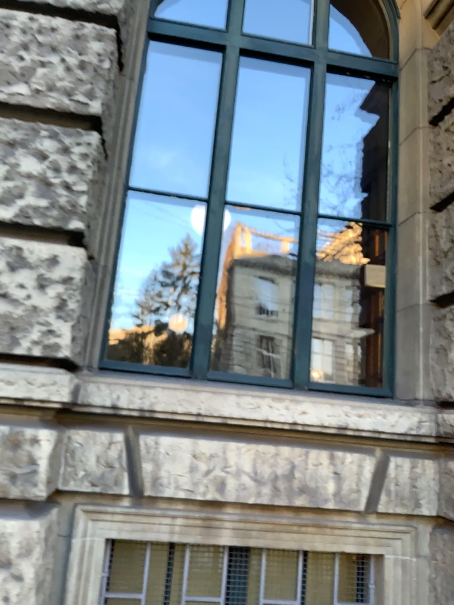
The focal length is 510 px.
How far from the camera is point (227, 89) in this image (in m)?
2.98

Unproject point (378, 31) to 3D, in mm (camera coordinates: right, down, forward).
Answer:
(1066, -1859, 3555)

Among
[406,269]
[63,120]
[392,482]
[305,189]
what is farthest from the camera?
[305,189]

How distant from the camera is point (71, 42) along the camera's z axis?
7.21 ft

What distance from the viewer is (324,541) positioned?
91.0 inches

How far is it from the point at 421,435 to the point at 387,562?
0.59 metres

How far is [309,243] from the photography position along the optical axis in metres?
2.85

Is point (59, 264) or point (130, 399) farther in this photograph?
point (130, 399)

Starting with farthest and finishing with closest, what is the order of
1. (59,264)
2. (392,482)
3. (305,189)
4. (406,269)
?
(305,189) → (406,269) → (392,482) → (59,264)

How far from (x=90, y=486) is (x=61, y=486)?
115 millimetres

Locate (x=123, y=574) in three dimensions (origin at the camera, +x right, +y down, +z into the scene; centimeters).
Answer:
(-46, 125, 227)

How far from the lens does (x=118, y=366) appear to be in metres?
2.43

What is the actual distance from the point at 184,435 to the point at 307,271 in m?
1.13

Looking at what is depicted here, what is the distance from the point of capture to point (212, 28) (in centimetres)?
305

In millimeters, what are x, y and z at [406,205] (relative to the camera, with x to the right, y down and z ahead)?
(983, -493, 2764)

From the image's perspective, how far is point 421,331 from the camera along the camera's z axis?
255cm

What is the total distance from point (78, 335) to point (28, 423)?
1.49 feet

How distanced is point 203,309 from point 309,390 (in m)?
0.69

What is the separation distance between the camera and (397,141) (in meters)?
2.90

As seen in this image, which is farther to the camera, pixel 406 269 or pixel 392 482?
pixel 406 269

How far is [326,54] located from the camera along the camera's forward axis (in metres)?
3.12

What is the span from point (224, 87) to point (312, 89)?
0.53 metres
